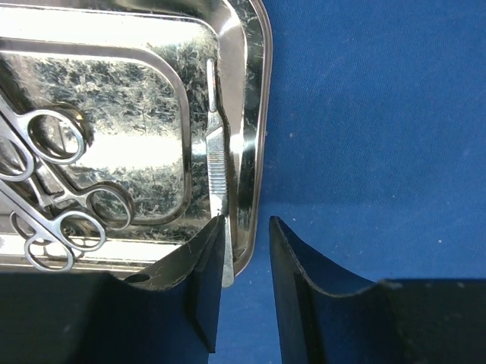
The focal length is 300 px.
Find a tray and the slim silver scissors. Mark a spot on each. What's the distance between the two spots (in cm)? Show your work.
Tray: pixel (125, 61), depth: about 13.1 cm
Slim silver scissors: pixel (16, 125), depth: about 13.9 cm
Difference across the image: about 6.2 cm
Depth difference = 13.9 - 13.1 = 0.8 cm
Distance = sqrt(difference across the image^2 + depth difference^2) = sqrt(6.2^2 + 0.8^2) = 6.3 cm
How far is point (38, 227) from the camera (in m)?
0.17
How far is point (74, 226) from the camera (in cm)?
17.2
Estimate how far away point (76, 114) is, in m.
0.14
